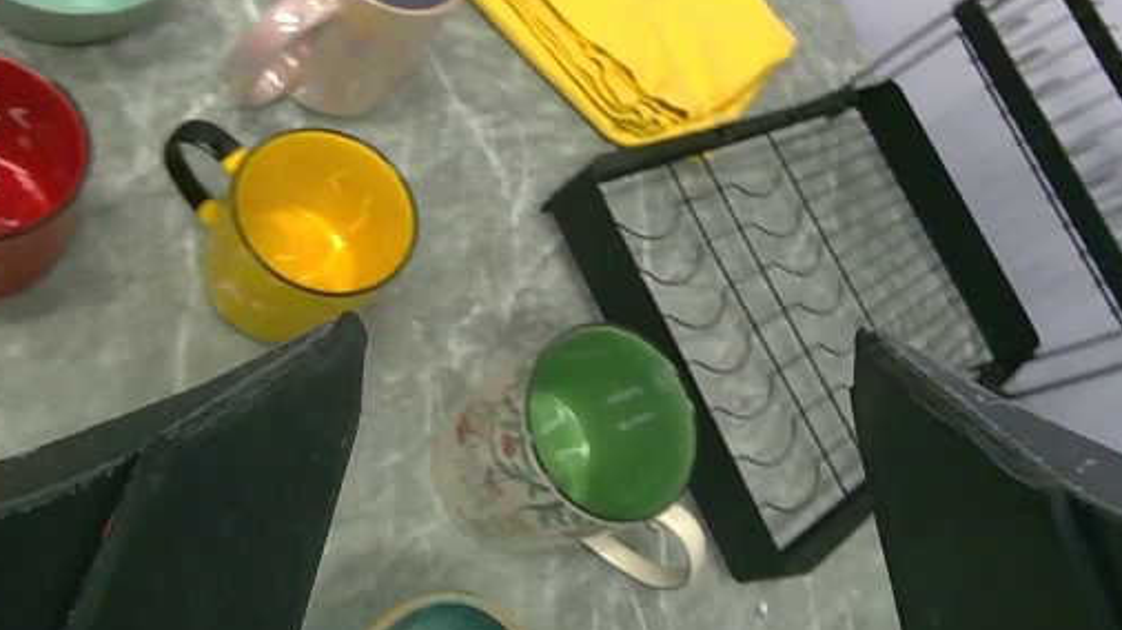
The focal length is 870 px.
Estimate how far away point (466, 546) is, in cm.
47.3
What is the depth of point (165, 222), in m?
0.447
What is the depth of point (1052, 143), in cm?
52.5
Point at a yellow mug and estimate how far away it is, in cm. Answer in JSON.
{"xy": [315, 218], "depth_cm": 47.8}
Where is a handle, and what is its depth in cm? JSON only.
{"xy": [267, 63], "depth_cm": 43.3}
